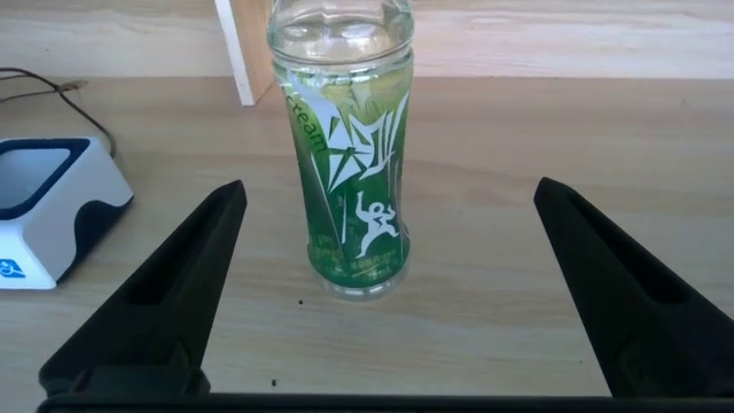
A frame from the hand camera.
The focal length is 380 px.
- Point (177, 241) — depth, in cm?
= 8.9
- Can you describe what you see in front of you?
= A clear bottle with a green label stands on a light wooden surface, between the two black fingers of my gripper. To the left is a white and dark blue device with a dark cable near it. Behind the bottle are a wooden piece with a white edge and a pale wooden panel.
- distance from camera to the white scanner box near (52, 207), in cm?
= 26.3
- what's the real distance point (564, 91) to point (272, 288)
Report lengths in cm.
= 41.1
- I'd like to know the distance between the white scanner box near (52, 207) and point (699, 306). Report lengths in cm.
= 34.4
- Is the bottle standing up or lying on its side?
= The bottle is standing upright.
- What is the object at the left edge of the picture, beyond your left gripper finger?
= A white and dark blue box-shaped device
